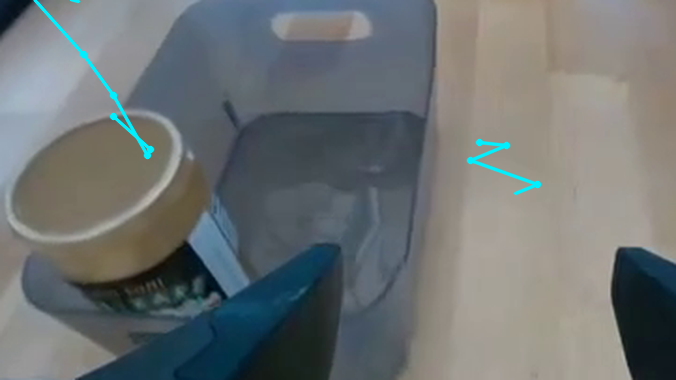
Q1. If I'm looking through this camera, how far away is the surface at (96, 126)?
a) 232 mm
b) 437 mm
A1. a) 232 mm

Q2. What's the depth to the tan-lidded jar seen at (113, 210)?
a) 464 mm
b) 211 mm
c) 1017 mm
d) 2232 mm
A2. b) 211 mm

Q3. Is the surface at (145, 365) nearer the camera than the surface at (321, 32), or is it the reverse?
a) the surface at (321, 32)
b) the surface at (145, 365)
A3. b) the surface at (145, 365)

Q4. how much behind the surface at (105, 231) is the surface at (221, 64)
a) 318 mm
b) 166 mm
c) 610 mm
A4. b) 166 mm

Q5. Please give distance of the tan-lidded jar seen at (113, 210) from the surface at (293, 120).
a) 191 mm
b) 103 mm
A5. a) 191 mm

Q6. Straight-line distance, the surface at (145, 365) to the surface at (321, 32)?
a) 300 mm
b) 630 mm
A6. a) 300 mm

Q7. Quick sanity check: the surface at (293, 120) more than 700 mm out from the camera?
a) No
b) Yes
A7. a) No

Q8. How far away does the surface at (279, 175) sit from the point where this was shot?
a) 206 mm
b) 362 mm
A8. b) 362 mm

